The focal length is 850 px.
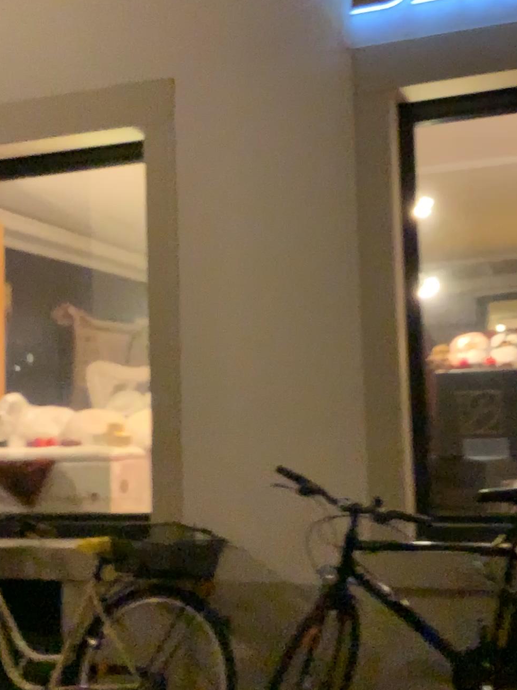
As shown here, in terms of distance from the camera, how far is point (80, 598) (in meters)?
3.89

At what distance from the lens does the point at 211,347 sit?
3.80 meters

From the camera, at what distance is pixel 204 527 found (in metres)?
3.78

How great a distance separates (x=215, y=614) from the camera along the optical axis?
3500 millimetres

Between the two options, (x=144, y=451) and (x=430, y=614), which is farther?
(x=144, y=451)

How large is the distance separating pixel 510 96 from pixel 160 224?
5.34 ft

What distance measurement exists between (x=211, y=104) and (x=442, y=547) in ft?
7.16

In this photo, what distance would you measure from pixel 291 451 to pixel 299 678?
92cm

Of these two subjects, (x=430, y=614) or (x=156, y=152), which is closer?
(x=430, y=614)

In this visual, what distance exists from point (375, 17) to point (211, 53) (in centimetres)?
77

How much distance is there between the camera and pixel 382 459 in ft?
11.4

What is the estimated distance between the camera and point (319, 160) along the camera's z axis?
12.1 ft

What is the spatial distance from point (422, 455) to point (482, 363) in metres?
0.47

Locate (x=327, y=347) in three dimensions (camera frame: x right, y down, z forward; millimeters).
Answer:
(293, 13, 3628)

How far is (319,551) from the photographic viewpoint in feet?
11.6

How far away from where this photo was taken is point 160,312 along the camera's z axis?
3.94 m

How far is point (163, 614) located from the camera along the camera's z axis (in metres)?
3.49

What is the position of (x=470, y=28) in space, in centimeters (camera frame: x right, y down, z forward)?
(88, -131, 351)

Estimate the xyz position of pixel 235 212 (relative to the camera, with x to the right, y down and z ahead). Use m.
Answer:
(-0.10, -0.59, 3.81)

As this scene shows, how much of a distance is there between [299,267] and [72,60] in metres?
1.59
